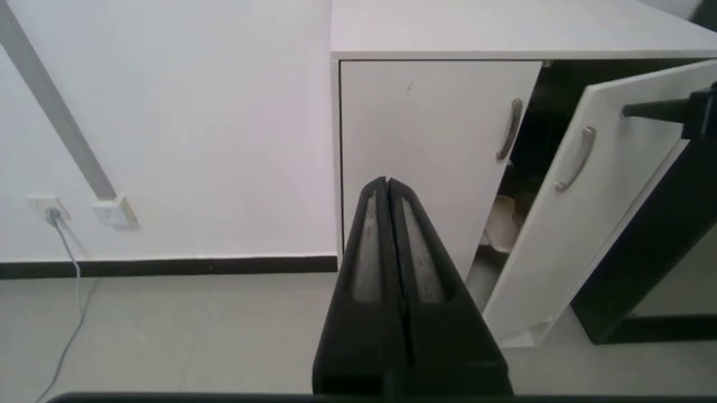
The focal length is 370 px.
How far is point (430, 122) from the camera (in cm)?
54.4
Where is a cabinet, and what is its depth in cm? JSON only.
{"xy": [436, 157], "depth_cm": 58.9}
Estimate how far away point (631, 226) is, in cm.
91.5
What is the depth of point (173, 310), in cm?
114.8
